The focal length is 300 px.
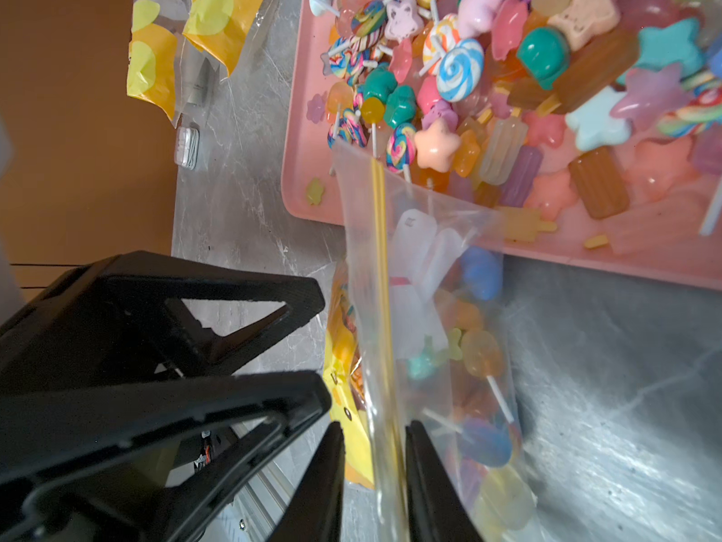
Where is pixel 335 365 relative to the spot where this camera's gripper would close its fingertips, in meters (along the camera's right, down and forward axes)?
(-0.019, 0.003, 0.086)

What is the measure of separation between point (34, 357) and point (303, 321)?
8.5 centimetres

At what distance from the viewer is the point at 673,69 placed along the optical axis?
0.098 metres

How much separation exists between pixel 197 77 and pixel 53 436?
1.684 ft

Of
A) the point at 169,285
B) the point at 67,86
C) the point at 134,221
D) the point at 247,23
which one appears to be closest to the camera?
the point at 169,285

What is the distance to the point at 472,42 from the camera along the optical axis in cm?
14.6

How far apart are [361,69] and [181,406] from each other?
207 millimetres

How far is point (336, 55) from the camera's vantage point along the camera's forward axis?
0.231 m

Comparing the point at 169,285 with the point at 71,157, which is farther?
the point at 71,157

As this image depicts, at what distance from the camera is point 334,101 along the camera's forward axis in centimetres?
23.0

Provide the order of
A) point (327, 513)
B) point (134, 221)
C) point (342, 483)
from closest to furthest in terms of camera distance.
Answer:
point (327, 513) < point (342, 483) < point (134, 221)

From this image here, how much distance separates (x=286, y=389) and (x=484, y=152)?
0.446ft

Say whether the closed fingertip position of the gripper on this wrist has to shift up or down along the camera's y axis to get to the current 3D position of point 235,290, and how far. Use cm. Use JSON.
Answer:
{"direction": "up", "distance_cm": 4.1}

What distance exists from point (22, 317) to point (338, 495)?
119mm

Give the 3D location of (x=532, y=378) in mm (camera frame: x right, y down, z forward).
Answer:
(84, 49, 145)

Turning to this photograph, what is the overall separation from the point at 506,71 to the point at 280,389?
0.163 m

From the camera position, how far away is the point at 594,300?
0.128m

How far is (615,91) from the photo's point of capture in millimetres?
112

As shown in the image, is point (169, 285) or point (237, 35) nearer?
point (169, 285)

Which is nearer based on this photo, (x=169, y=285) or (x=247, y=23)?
(x=169, y=285)

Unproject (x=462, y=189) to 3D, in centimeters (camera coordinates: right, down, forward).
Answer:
(5.5, -4.1, 16.1)

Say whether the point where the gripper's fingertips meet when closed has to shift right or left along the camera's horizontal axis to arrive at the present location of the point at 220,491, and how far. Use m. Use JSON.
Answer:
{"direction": "left", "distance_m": 0.051}

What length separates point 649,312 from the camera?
116 mm

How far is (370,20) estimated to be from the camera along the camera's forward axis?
18.3cm

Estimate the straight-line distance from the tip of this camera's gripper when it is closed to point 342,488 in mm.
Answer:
16

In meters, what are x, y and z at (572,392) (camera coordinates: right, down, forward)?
(0.096, 0.051, 0.134)

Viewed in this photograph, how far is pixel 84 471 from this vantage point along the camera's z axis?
0.255 feet
